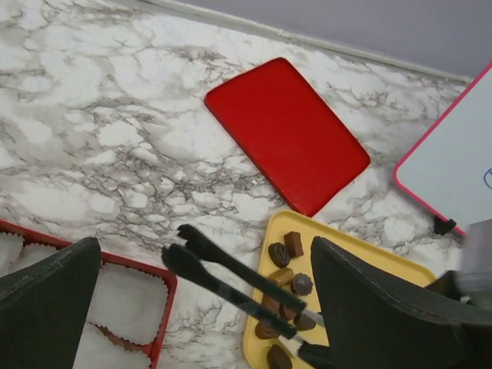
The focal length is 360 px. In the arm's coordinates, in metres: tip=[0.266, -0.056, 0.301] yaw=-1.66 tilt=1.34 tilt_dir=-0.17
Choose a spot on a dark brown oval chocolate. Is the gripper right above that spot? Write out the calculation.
Dark brown oval chocolate: at (279, 254)
Where the gripper would land: (127, 324)
Offset right in the image ~ 0.186 m
Offset up in the image ~ 0.095 m
Image right, in the arm's axes = (cos(yaw), sin(yaw)) = (cos(-1.66), sin(-1.66)) = (-0.089, -0.996)
Image up, in the arm's axes = (-sin(yaw), cos(yaw)) = (0.996, -0.089)
Move = offset right * image right + offset up * image up = 0.186 * (-0.089, -0.996) + 0.095 * (0.996, -0.089) = (0.078, -0.194) m
Goal = tip + move = (0.266, -0.056) + (0.078, -0.194) = (0.344, -0.250) m
Length of the move = sqrt(0.078**2 + (-0.194)**2) = 0.209 m
Lined up (within 0.02 m)? 0.209 >= 0.02, so no
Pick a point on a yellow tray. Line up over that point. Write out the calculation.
Yellow tray: at (286, 222)
Where the gripper would land: (127, 324)
Offset right in the image ~ 0.207 m
Offset up in the image ~ 0.150 m
Image right, in the arm's axes = (cos(yaw), sin(yaw)) = (cos(-1.66), sin(-1.66)) = (-0.089, -0.996)
Image up, in the arm's axes = (-sin(yaw), cos(yaw)) = (0.996, -0.089)
Move = offset right * image right + offset up * image up = 0.207 * (-0.089, -0.996) + 0.150 * (0.996, -0.089) = (0.131, -0.220) m
Goal = tip + move = (0.266, -0.056) + (0.131, -0.220) = (0.397, -0.276) m
Length of the move = sqrt(0.131**2 + (-0.220)**2) = 0.256 m
Lined up already (within 0.02 m)? 0.256 >= 0.02, so no
